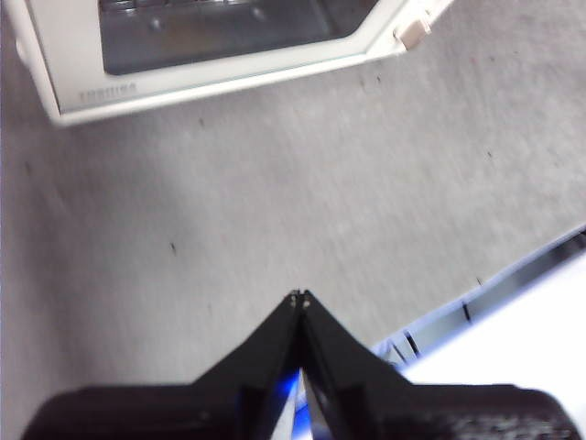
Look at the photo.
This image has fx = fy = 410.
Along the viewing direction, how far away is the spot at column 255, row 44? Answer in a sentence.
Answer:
The spot at column 255, row 44 lies at roughly 35.3 cm from the camera.
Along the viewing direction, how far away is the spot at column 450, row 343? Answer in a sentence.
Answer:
The spot at column 450, row 343 lies at roughly 42.2 cm from the camera.
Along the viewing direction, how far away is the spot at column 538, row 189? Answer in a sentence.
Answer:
The spot at column 538, row 189 lies at roughly 52.8 cm from the camera.
